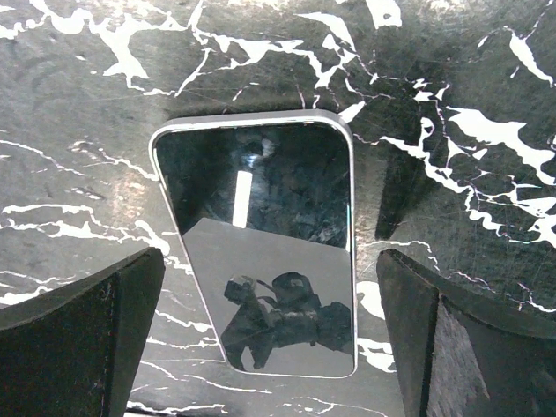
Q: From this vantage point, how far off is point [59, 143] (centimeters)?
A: Somewhere near 15.1 centimeters.
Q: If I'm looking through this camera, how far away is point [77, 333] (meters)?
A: About 0.090 meters.
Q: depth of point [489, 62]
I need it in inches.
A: The camera is 4.4 inches from point [489, 62].
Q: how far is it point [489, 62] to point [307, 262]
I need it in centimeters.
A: Around 9.5 centimeters, point to point.
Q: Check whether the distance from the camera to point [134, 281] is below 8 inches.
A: Yes
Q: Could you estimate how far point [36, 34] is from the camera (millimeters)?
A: 128 millimeters or so.
